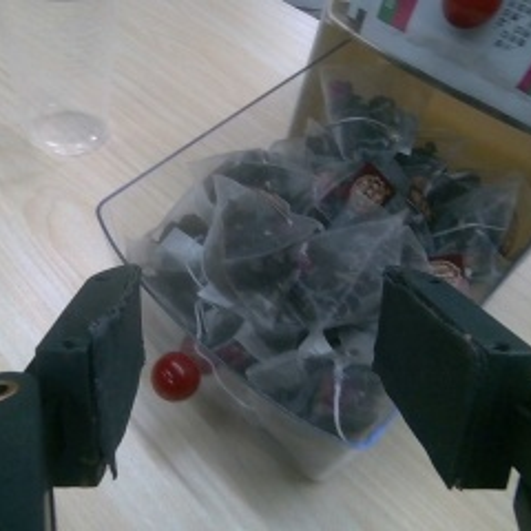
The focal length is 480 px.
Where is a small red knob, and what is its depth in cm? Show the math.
Pixel: (175, 375)
Opposite edges: (158, 390), (193, 363)
Size in the image = √((193 − 158)² + (390 − 363)²) = 44 px
True size ≈ 1.5 cm
Distance = focal length × true size / size in the image = 480 × 1.5 / 44 = 16.4 cm
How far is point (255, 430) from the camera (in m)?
0.18
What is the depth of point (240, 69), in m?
0.38
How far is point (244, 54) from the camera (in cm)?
39.8
